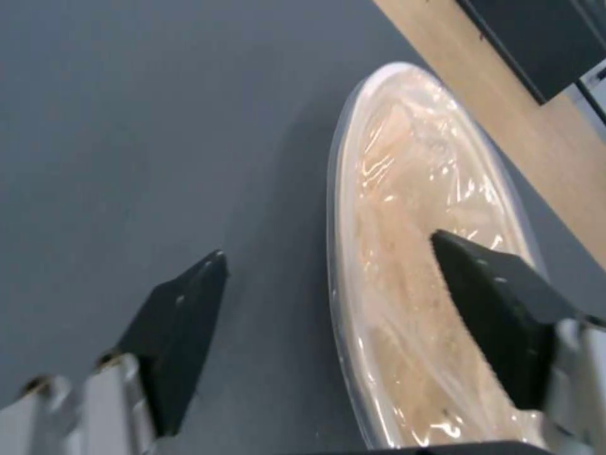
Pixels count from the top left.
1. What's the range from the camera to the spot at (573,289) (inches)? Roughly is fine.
About 14in.
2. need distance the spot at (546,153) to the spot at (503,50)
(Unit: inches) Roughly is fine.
About 5in.
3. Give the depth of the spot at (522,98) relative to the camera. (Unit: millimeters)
About 448mm.
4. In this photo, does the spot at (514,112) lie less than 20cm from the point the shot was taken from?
No.
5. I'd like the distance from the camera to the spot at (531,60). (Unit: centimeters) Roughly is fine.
About 44cm.
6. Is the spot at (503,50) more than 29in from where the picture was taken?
No.
